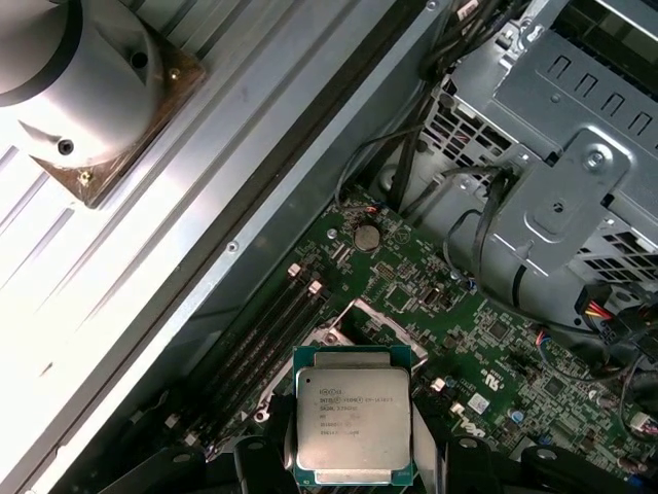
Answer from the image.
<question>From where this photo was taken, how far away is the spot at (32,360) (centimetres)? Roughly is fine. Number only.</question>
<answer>35</answer>
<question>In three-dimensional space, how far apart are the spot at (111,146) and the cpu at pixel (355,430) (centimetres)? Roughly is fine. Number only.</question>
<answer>30</answer>
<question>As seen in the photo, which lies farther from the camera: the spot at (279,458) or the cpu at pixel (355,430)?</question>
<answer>cpu at pixel (355,430)</answer>
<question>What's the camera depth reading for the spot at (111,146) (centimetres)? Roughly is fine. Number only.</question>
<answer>33</answer>
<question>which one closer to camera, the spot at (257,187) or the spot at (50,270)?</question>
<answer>spot at (257,187)</answer>
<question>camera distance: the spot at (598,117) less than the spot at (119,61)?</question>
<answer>Yes</answer>
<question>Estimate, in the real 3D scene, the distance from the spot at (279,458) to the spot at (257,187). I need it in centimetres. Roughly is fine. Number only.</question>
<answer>11</answer>
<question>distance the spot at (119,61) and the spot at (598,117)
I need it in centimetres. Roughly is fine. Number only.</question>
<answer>33</answer>
